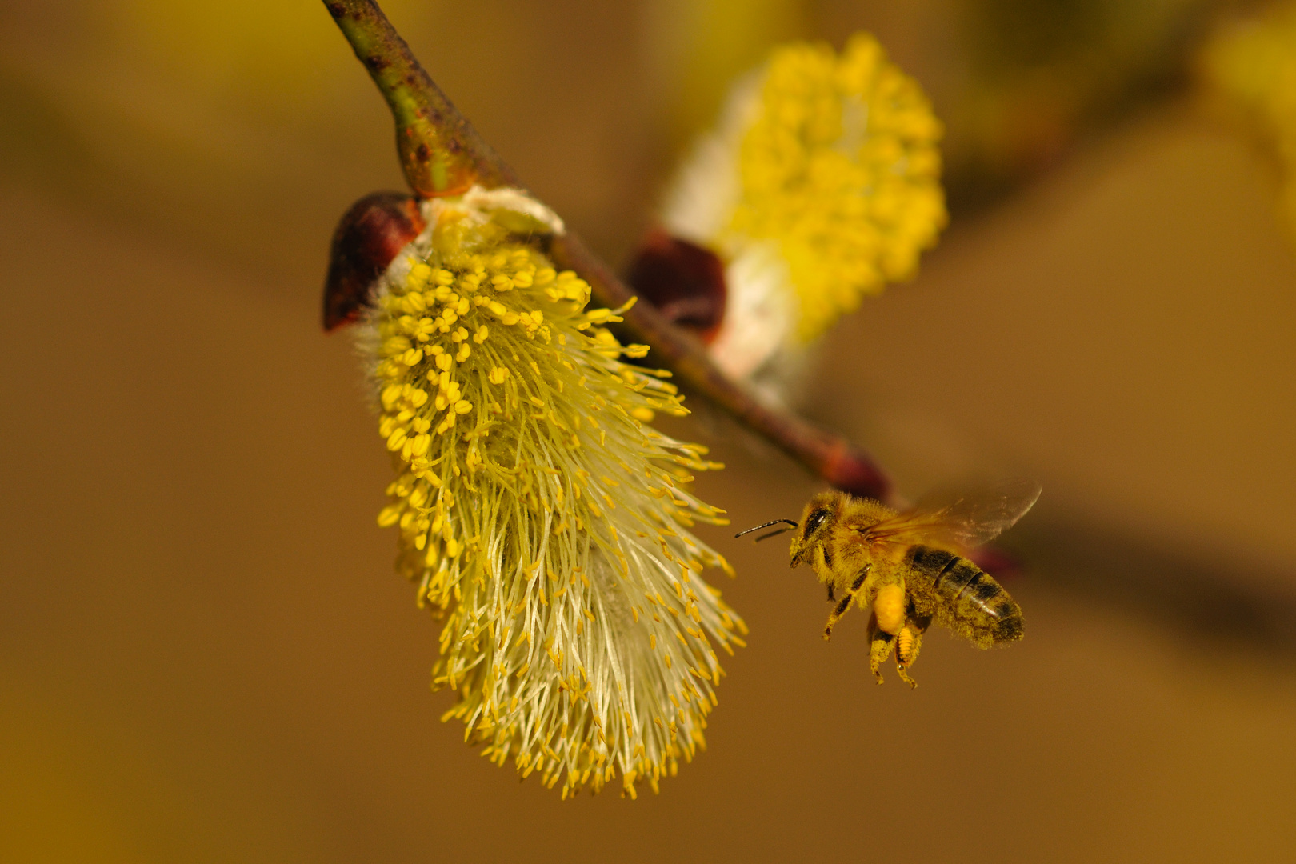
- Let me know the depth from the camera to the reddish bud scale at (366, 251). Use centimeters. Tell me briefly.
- 5.6 cm.
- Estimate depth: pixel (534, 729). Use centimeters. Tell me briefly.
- Depth: 6.2 cm.
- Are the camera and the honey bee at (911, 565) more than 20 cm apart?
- no
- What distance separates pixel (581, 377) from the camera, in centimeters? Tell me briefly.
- I'd estimate 5.7 cm.
